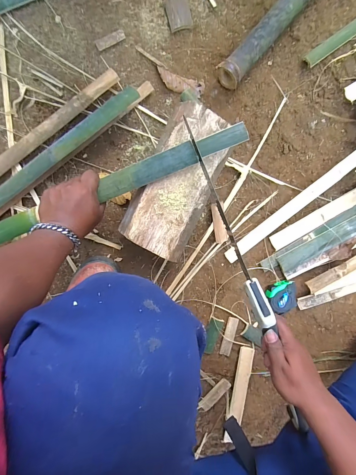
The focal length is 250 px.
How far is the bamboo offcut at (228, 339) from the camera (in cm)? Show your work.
Opposite edges: (234, 317), (223, 355)
True size ~ 9.7 cm
Size in pixels = sqrt((234 - 223)**2 + (355 - 317)**2) = 40 px
Depth = focal length * true size / size in pixels = 250 * 9.7 / 40 = 60.6 cm
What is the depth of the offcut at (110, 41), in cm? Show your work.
Opposite edges: (96, 47), (124, 33)
True size ~ 6.6 cm
Size in pixels = sqrt((124 - 96)**2 + (47 - 33)**2) = 31 px
Depth = focal length * true size / size in pixels = 250 * 6.6 / 31 = 53.2 cm
